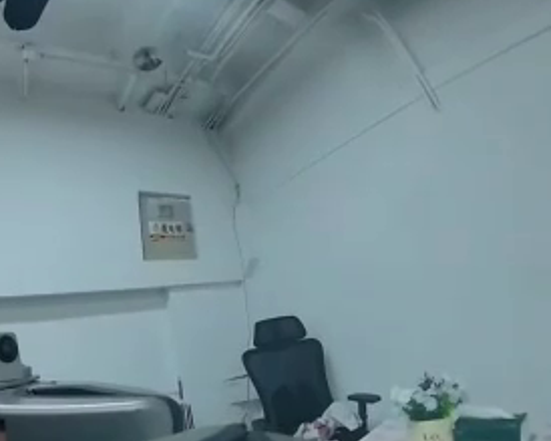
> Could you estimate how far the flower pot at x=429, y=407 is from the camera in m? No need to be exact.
0.6 m.
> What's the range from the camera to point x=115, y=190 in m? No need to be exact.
2.0 m.
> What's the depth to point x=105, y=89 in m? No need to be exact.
2.1 m.
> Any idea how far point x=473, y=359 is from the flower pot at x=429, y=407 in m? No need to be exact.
0.9 m.
